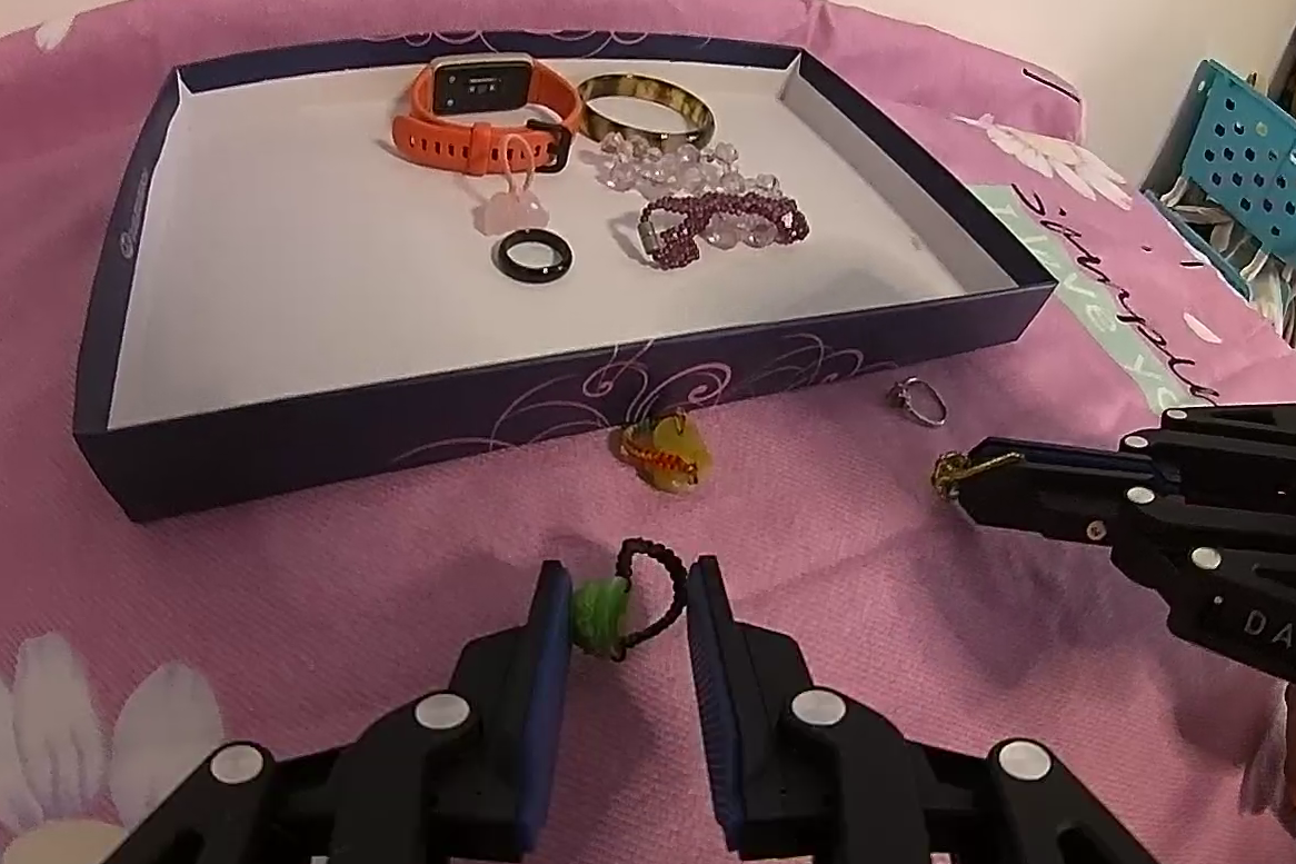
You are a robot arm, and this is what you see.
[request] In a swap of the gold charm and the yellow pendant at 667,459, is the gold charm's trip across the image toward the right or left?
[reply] Left
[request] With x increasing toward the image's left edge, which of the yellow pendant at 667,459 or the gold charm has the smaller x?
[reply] The gold charm
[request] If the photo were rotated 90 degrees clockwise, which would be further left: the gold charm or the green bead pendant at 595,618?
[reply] The green bead pendant
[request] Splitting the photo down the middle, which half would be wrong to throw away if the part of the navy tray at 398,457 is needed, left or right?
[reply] Left
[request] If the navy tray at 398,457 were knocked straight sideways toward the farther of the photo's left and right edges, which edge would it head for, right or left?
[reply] Right
